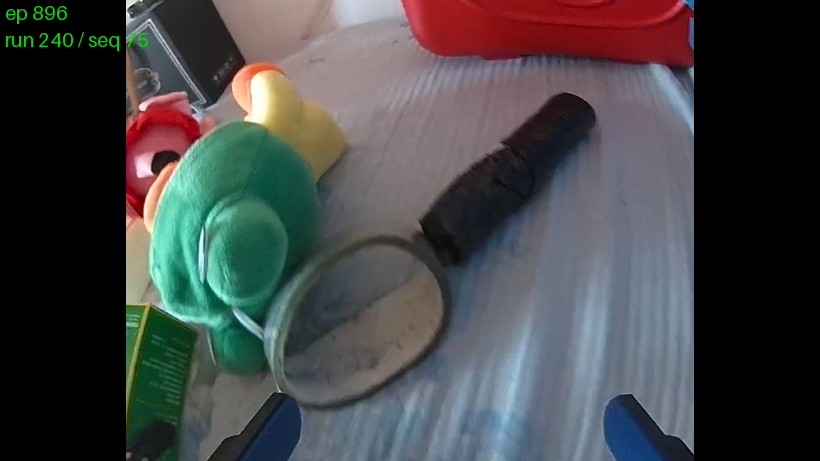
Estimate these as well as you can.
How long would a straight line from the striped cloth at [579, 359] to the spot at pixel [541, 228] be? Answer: 78 mm
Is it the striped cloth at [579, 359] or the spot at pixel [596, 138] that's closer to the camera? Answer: the striped cloth at [579, 359]
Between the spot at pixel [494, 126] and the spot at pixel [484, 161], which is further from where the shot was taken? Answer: the spot at pixel [494, 126]
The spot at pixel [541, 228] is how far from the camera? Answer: 202 mm
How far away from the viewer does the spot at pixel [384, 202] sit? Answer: 243 mm
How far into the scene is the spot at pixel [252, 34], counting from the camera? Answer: 442 mm
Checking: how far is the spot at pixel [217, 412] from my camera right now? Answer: 191 mm
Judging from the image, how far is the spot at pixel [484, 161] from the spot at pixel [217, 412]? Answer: 225 mm
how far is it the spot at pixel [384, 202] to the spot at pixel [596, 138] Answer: 154 mm
